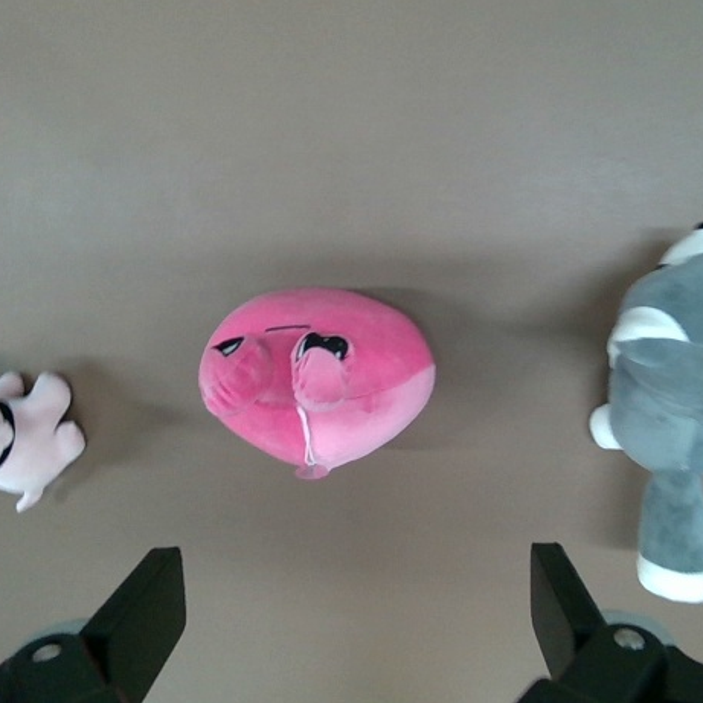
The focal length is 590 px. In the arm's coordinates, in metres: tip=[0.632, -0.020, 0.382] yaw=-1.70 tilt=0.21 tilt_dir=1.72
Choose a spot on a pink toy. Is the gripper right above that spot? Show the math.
Pink toy: at (317, 372)
Going straight down, the gripper lands at: (466, 333)
Gap right in the image ≈ -0.076 m
Gap up in the image ≈ 0.005 m (measured in the arm's xy plane; from this camera angle, the point appears below the landing spot)
Image right, in the arm's axes = (cos(yaw), sin(yaw)) = (cos(-1.70), sin(-1.70)) = (-0.129, -0.992)
Image up, in the arm's axes = (-sin(yaw), cos(yaw)) = (0.992, -0.129)
Move = gap right · image right + gap up · image up = -0.076 · (-0.129, -0.992) + 0.005 · (0.992, -0.129) = (0.015, 0.075) m
Target = tip + move = (0.632, -0.020) + (0.015, 0.075) = (0.647, 0.055) m
Length of the move = √(0.015² + 0.075²) = 0.076 m
Lined up (within 0.02 m)? 0.076 ≥ 0.02, so no
